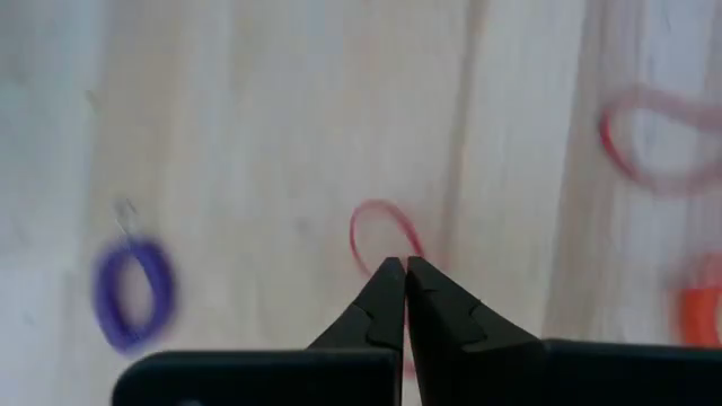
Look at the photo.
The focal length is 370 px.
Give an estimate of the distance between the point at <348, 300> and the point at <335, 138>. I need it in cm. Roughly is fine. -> 8 cm
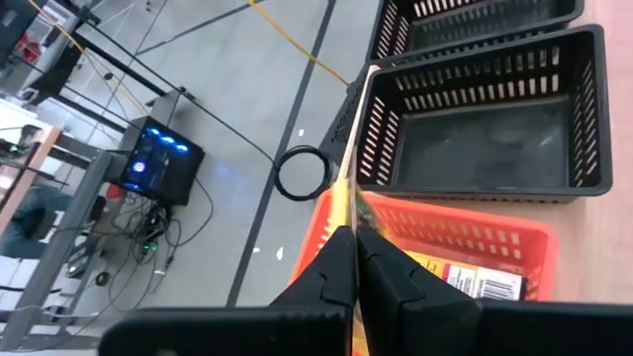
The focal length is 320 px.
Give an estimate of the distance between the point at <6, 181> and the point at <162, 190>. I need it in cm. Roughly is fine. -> 79 cm
